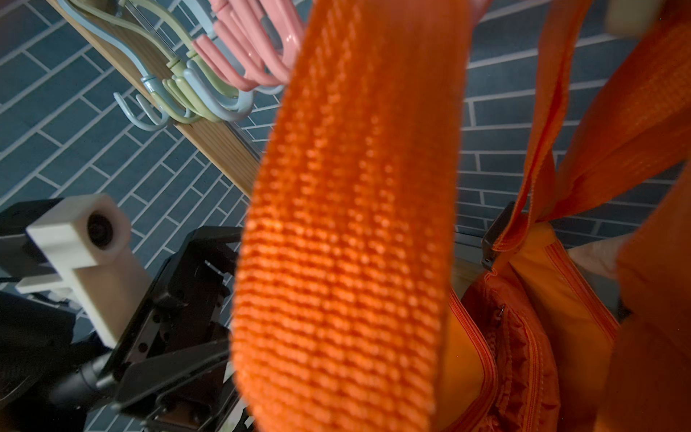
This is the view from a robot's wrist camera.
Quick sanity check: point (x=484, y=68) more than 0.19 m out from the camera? yes
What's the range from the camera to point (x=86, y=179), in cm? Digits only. 50.1
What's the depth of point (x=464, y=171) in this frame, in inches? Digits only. 16.1
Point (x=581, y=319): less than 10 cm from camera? no
